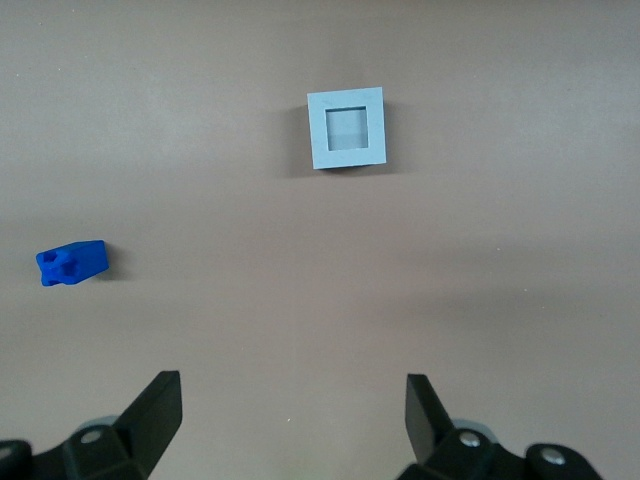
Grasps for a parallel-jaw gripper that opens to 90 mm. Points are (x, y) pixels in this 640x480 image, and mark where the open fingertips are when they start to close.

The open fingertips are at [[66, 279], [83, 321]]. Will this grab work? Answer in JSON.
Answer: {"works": false, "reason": "finger_hits_object"}

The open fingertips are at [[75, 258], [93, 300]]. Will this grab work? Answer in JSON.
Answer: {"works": false, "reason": "finger_hits_object"}

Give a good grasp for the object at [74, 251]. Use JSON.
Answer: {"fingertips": [[58, 242], [74, 286]]}

